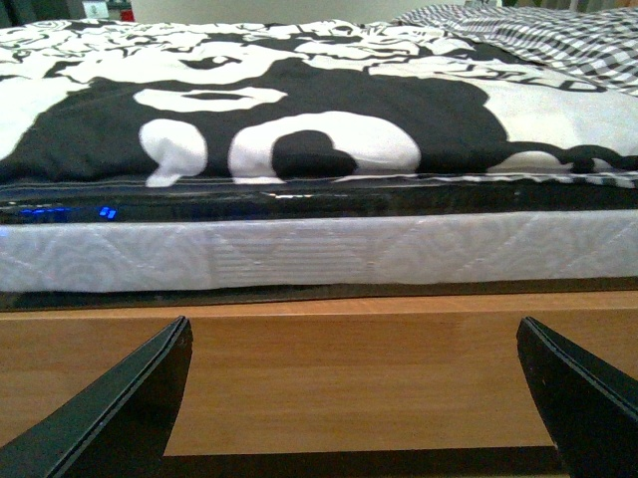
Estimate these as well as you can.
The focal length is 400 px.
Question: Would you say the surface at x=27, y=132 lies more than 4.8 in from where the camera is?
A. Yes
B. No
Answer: A

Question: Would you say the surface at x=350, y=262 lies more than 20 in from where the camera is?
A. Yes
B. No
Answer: B

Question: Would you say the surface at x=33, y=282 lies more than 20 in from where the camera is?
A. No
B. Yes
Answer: A

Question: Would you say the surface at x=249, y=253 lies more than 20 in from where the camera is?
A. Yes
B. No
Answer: B

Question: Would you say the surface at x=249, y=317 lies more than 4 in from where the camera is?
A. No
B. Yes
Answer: B

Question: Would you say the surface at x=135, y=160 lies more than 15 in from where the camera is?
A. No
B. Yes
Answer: A

